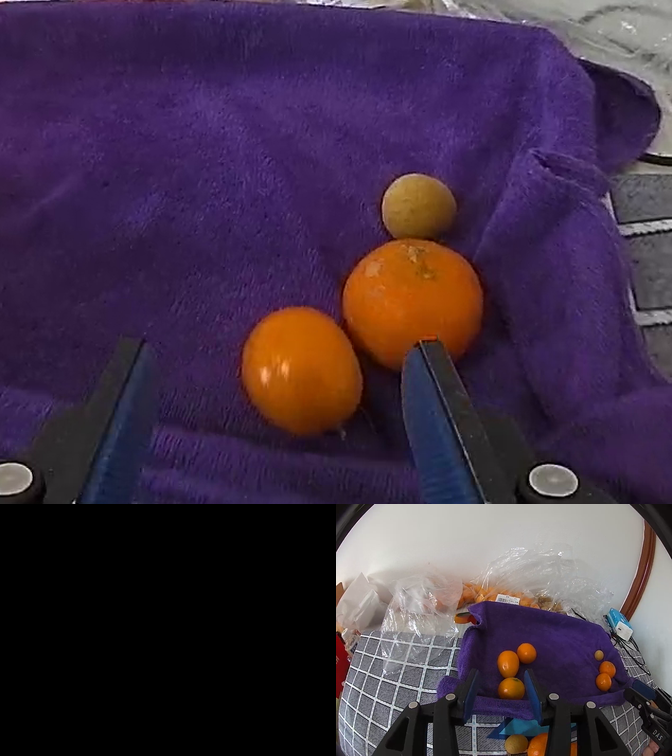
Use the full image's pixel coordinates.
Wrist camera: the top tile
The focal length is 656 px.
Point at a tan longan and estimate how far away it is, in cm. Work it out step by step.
Position in the image: (415, 206)
Edges: (381, 204), (457, 209)
Apparent size = √((457 - 381)² + (209 - 204)²) = 76 px
True size ≈ 2.6 cm
Depth = focal length · true size / apparent size = 656 · 2.6 / 76 = 22.4 cm
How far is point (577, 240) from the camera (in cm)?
18.5
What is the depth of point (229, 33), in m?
0.294
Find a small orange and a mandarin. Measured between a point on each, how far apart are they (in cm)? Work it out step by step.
Small orange: at (301, 370), depth ≈ 16.5 cm
Mandarin: at (414, 301), depth ≈ 17.4 cm
Gap in the image plane ≈ 3.5 cm
Depth gap = 17.4 - 16.5 = 0.9 cm
Straight-line distance = √(gap in the image plane² + depth gap²) = √(3.5² + 0.9²) = 3.6 cm
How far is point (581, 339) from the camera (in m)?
0.163
